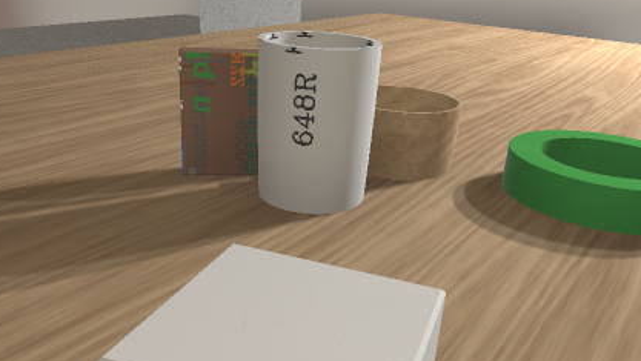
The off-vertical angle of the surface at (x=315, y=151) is 2 degrees.
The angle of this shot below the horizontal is 20 degrees.
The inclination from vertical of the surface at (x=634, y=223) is 0 degrees.
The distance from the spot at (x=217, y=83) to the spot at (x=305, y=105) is 7.0 centimeters.
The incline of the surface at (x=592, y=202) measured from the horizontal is 90 degrees.
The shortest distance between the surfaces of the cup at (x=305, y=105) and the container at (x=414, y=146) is 1.7 centimeters.
